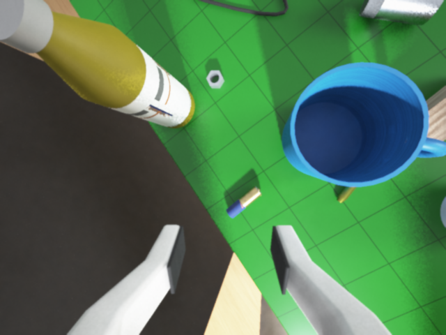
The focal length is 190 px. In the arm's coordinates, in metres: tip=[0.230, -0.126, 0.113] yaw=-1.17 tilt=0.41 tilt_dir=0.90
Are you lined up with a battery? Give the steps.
Battery: at (244, 202)
Where the gripper would land: (248, 196)
Error right in the image ≈ -0.006 m
Error up in the image ≈ -0.007 m
Image right, in the arm's axes = (cos(yaw), sin(yaw)) = (cos(-1.17), sin(-1.17)) = (0.390, -0.921)
Image up, in the arm's axes = (-sin(yaw), cos(yaw)) = (0.921, 0.390)
Move = error right · image right + error up · image up = -0.006 · (0.390, -0.921) + (-0.007) · (0.921, 0.390) = (-0.009, 0.003) m
Goal = tip + move = (0.230, -0.126) + (-0.009, 0.003) = (0.221, -0.123) m
Length of the move = √((-0.009)² + 0.003²) = 0.009 m
Lined up (within 0.02 m)? 0.009 < 0.02, so yes
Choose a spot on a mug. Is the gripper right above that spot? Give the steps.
Mug: at (359, 125)
Where the gripper would land: (248, 196)
Error right in the image ≈ 0.126 m
Error up in the image ≈ 0.085 m
Image right, in the arm's axes = (cos(yaw), sin(yaw)) = (cos(-1.17), sin(-1.17)) = (0.390, -0.921)
Image up, in the arm's axes = (-sin(yaw), cos(yaw)) = (0.921, 0.390)
Move = error right · image right + error up · image up = 0.126 · (0.390, -0.921) + 0.085 · (0.921, 0.390) = (0.127, -0.083) m
Goal = tip + move = (0.230, -0.126) + (0.127, -0.083) = (0.357, -0.209) m
Length of the move = √(0.127² + (-0.083)²) = 0.152 m
Lined up (within 0.02 m)? 0.152 ≥ 0.02, so no
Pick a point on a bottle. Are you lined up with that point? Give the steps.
Bottle: at (97, 62)
Where the gripper would land: (248, 196)
Error right in the image ≈ -0.088 m
Error up in the image ≈ 0.111 m
Image right, in the arm's axes = (cos(yaw), sin(yaw)) = (cos(-1.17), sin(-1.17)) = (0.390, -0.921)
Image up, in the arm's axes = (-sin(yaw), cos(yaw)) = (0.921, 0.390)
Move = error right · image right + error up · image up = -0.088 · (0.390, -0.921) + 0.111 · (0.921, 0.390) = (0.068, 0.124) m
Goal = tip + move = (0.230, -0.126) + (0.068, 0.124) = (0.298, -0.002) m
Length of the move = √(0.068² + 0.124²) = 0.141 m
Lined up (within 0.02 m)? 0.141 ≥ 0.02, so no
